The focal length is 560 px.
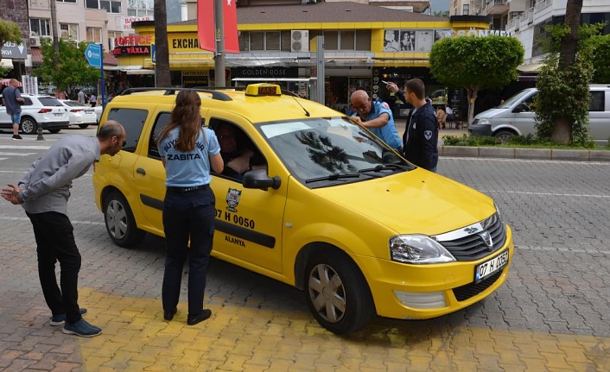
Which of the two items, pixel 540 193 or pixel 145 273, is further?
pixel 540 193

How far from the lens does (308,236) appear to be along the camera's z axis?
4.07m

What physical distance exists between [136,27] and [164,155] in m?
31.8

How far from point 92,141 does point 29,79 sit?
31.2 meters

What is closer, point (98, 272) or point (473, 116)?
point (98, 272)

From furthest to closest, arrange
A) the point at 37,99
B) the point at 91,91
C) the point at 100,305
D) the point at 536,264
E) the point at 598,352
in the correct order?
the point at 91,91, the point at 37,99, the point at 536,264, the point at 100,305, the point at 598,352

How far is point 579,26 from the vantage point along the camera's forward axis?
13.7m

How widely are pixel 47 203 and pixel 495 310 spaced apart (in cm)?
356

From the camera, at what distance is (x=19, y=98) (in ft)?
57.7

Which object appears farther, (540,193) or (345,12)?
(345,12)

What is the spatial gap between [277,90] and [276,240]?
190 cm

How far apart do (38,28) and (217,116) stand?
177 feet

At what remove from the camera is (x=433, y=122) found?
6.04 m

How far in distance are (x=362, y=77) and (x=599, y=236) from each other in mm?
24296

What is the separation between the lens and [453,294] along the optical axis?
12.6 ft

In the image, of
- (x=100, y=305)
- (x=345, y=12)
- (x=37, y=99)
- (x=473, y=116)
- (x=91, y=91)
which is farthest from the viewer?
(x=91, y=91)

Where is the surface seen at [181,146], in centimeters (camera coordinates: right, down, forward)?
(-89, -29, 402)

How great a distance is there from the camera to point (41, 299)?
15.7ft

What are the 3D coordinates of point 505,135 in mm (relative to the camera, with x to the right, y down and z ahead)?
(5549, -1414, 15398)

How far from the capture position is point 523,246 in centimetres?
627

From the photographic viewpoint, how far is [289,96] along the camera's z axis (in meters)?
5.75

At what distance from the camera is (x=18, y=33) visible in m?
31.1

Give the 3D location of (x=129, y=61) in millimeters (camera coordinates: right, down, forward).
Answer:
(-10583, -7489, 33406)
